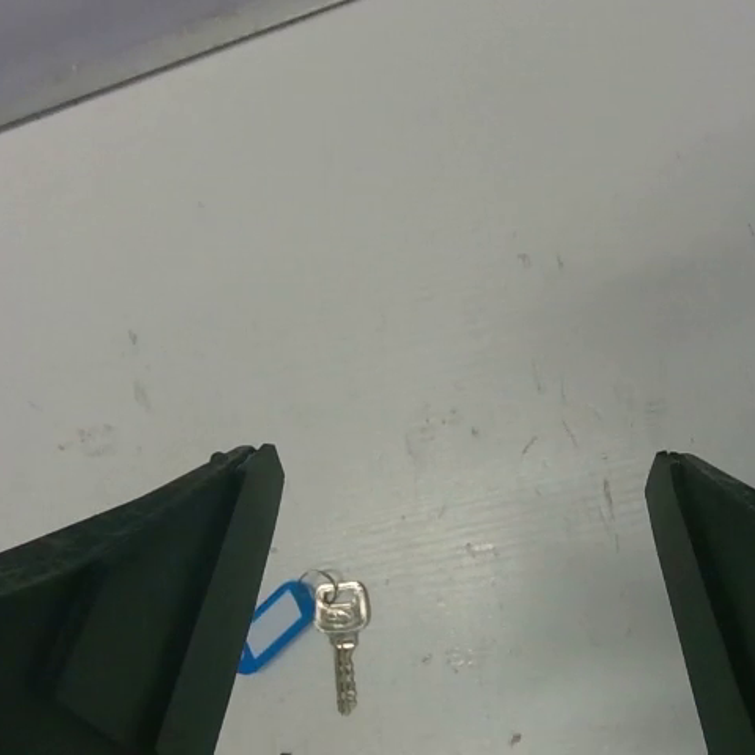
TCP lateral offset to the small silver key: 0.056 m to the left
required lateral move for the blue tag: left
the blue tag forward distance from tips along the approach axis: 0.031 m
